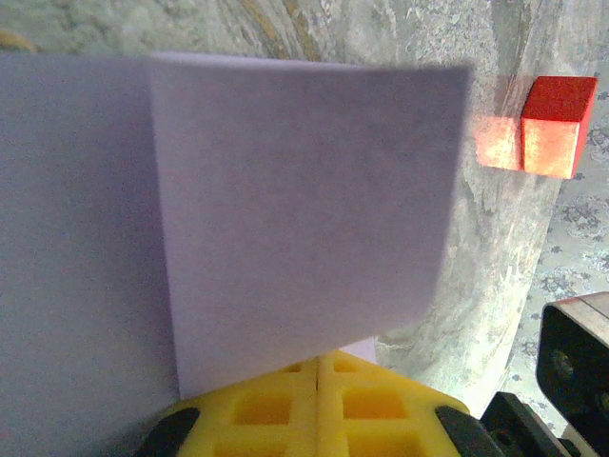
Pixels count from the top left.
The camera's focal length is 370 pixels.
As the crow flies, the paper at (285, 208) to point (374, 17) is 5 cm.
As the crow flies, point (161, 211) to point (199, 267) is 1 cm.
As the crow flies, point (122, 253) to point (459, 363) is 27 cm.
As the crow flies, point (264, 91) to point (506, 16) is 14 cm.
